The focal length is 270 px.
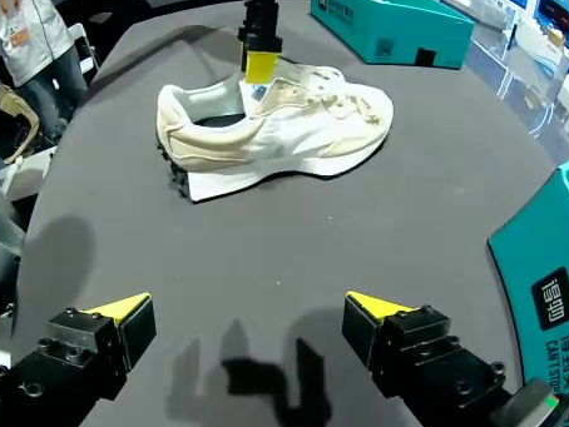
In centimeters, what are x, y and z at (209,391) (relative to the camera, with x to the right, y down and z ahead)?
(-5.8, 15.5, 18.6)

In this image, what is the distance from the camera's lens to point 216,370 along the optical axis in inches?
7.75

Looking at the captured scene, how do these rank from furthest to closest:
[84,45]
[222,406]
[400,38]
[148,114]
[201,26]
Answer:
[84,45]
[201,26]
[400,38]
[148,114]
[222,406]

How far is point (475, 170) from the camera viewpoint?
1.048ft

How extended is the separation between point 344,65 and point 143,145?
1.288 ft

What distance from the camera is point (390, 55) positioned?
447 millimetres

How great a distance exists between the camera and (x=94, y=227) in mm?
265

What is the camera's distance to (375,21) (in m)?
0.38

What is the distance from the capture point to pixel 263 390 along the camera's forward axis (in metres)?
0.19

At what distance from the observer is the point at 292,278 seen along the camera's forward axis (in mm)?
244

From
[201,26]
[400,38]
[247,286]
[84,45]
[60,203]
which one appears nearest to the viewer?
[247,286]

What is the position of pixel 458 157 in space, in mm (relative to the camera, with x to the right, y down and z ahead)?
(264, -80, 332)

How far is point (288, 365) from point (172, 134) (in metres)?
0.23

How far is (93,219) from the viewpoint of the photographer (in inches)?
10.63

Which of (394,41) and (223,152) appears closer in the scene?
(223,152)

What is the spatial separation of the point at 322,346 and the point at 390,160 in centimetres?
23.7

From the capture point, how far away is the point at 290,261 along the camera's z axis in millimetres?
254

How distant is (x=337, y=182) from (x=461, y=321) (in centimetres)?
21.4

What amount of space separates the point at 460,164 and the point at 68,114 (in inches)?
58.32

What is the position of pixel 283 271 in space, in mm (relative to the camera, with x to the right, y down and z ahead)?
(0, 54, 248)

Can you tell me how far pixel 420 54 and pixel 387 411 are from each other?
0.62 meters

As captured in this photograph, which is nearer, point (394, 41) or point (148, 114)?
point (148, 114)

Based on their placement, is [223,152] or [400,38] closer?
[223,152]
